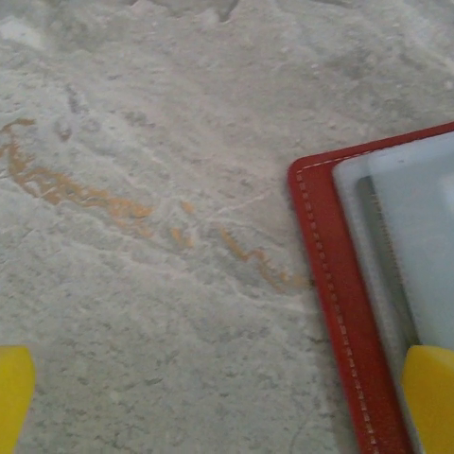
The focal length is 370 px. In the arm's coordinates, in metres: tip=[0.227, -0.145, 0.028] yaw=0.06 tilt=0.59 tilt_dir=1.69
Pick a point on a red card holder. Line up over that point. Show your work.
Red card holder: at (378, 421)
Spot straight below the gripper: (219, 355)
Error right in the picture ≈ 0.045 m
Error up in the picture ≈ -0.018 m
Picture right, in the arm's axes = (cos(yaw), sin(yaw)) = (cos(0.06), sin(0.06)) = (0.998, 0.060)
Picture up, in the arm's axes = (-sin(yaw), cos(yaw)) = (-0.060, 0.998)
Move = error right × picture right + error up × picture up = 0.045 × (0.998, 0.060) + (-0.018) × (-0.060, 0.998) = (0.046, -0.015) m
Target = tip + move = (0.227, -0.145) + (0.046, -0.015) = (0.273, -0.160) m
Distance to move = √(0.046² + (-0.015)²) = 0.048 m
Lined up to begin with (within 0.02 m)? 0.048 ≥ 0.02, so no
